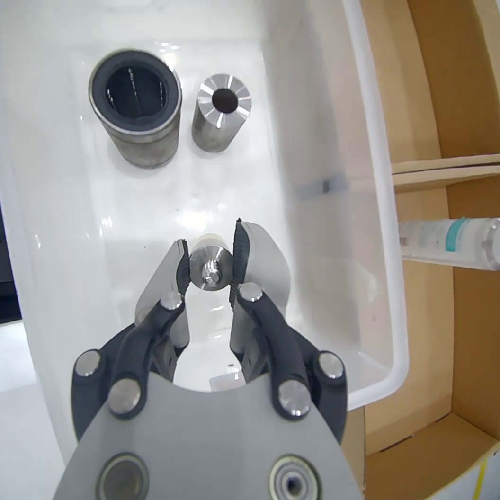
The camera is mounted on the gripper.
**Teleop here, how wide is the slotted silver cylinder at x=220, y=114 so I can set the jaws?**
1.4 inches

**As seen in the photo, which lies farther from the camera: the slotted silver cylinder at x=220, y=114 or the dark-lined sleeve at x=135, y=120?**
The slotted silver cylinder

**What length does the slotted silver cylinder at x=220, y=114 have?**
2.3 inches

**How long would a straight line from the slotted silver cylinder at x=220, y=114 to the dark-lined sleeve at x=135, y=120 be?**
2.3 inches

